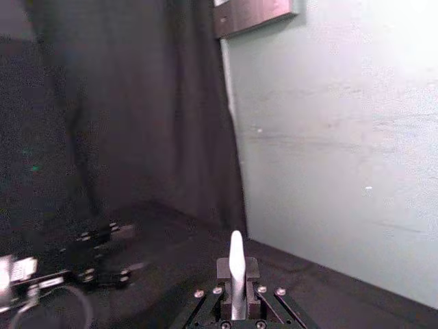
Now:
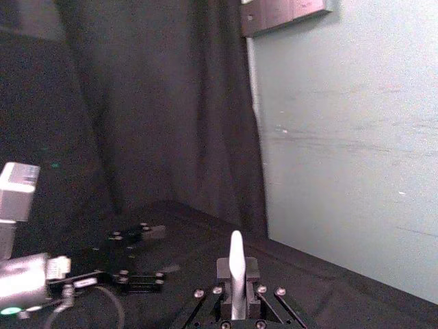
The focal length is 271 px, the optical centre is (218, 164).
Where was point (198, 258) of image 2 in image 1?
[169, 255]
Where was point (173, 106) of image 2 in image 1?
[150, 107]
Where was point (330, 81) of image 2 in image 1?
[300, 81]
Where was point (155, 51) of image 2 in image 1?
[130, 53]
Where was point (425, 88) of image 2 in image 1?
[385, 87]
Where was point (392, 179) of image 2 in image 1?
[359, 175]
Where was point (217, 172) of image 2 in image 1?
[196, 171]
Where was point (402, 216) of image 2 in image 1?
[370, 210]
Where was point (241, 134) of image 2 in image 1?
[218, 134]
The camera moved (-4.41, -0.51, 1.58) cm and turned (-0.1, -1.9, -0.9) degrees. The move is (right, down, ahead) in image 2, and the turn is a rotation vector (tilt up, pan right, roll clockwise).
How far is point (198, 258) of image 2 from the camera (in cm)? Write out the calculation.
Same point in image 1: (169, 255)
Lens distortion: small
Corrected for the turn = (169, 255) rotated by (0.1, 1.9, 0.9) degrees = (177, 253)
Disparity in x = 177 - 198 = -21 px
Pixels from centre = 177 - 218 = -41 px
Depth = (focal length * move right - pixels from centre * move ahead) / disparity = (271 * (-4.41) - (-41) * 1.58) / (-21) = (-1195.11 - (-64.78)) / (-21) = -1130.33 / (-21) = 53.8 cm
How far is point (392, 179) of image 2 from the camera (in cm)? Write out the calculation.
Same point in image 1: (359, 175)
Lens distortion: small
Corrected for the turn = (359, 175) rotated by (0.1, 1.9, 0.9) degrees = (370, 177)
Disparity in x = 370 - 392 = -22 px
Pixels from centre = 370 - 218 = 152 px
Depth = (focal length * move right - pixels from centre * move ahead) / disparity = (271 * (-4.41) - 152 * 1.58) / (-22) = (-1195.11 - 240.16) / (-22) = -1435.27 / (-22) = 65.2 cm
